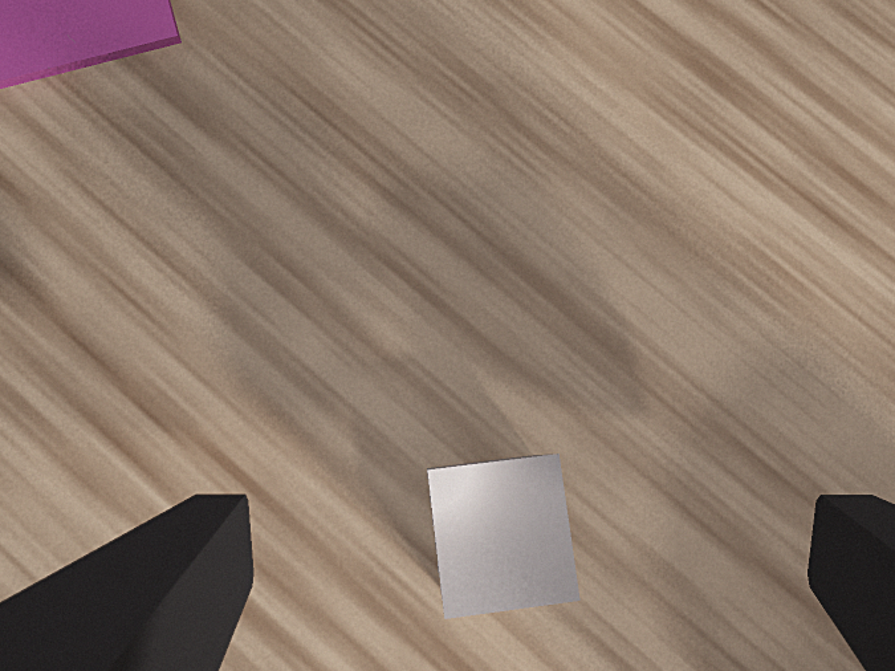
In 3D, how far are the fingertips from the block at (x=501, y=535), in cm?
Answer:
0.9 cm
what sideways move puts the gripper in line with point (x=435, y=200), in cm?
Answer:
1.5 cm to the left
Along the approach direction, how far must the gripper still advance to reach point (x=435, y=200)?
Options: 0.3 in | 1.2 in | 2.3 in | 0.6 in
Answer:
2.3 in
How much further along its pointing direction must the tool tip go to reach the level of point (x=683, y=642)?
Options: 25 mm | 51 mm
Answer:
25 mm
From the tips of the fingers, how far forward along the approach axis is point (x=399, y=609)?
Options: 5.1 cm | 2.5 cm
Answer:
2.5 cm
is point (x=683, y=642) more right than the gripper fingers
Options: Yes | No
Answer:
Yes
